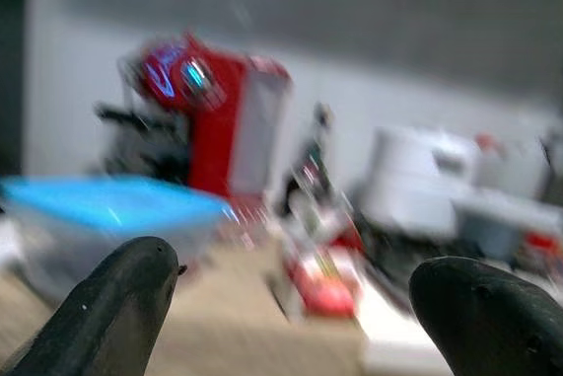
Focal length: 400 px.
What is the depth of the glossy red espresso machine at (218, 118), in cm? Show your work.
Physical size ≈ 24.0 cm
Endpoints: (137, 95), (274, 135)
Size in pixels = sqrt((274 - 137)^2 + (135 - 95)^2) = 143 px
Depth = focal length * physical size / size in pixels = 400 * 24.0 / 143 = 67.1 cm
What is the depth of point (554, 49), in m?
0.88
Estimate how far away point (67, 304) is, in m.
0.07
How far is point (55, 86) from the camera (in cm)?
80.7
